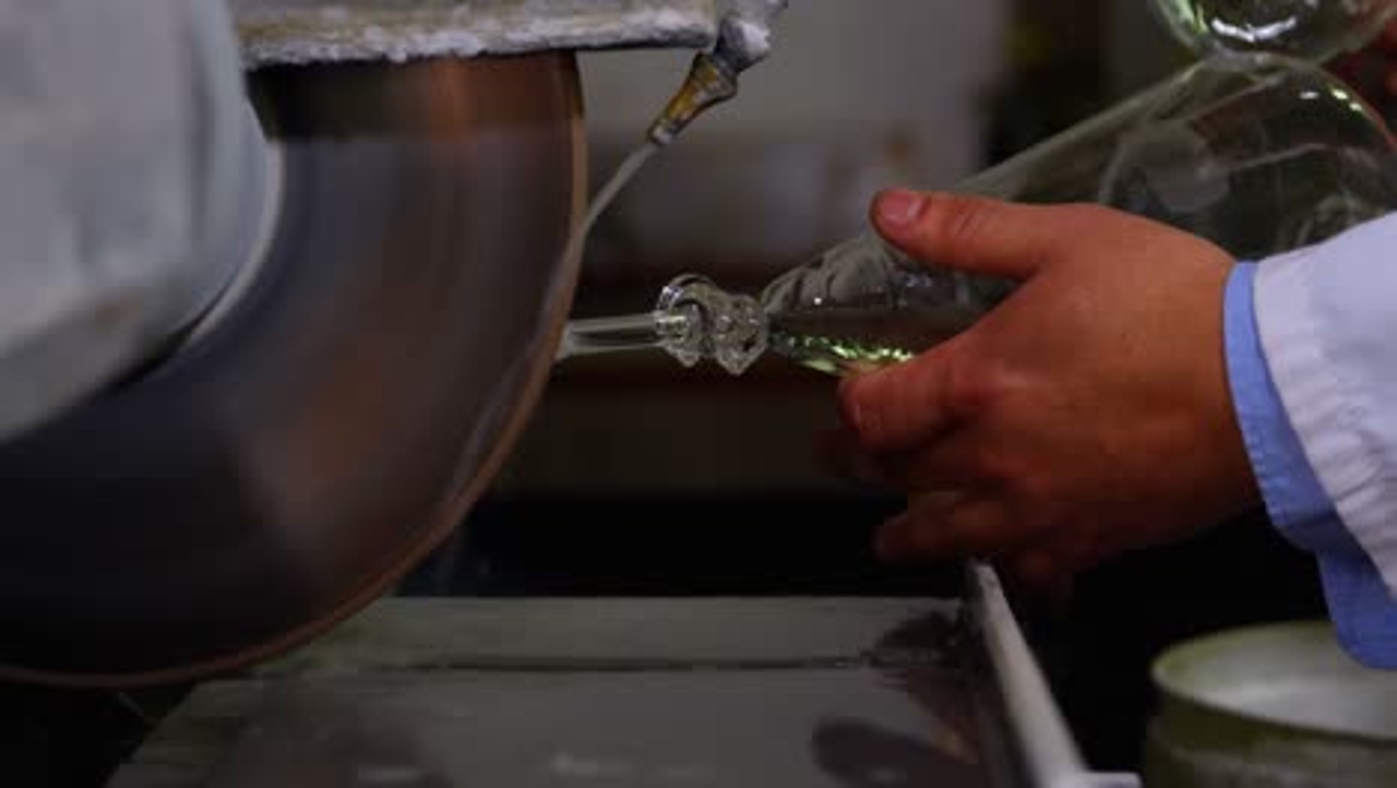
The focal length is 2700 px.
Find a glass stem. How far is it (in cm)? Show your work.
Pixel: (622, 332)
Edge pixels: (562, 341), (688, 323)
Apparent size = sqrt((688 - 562)**2 + (341 - 323)**2) = 127 px
Physical size ~ 3.2 cm
Depth = focal length * physical size / apparent size = 2700 * 3.2 / 127 = 68.0 cm
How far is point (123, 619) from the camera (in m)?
0.579
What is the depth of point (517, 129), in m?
0.564
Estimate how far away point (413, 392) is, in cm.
56.9
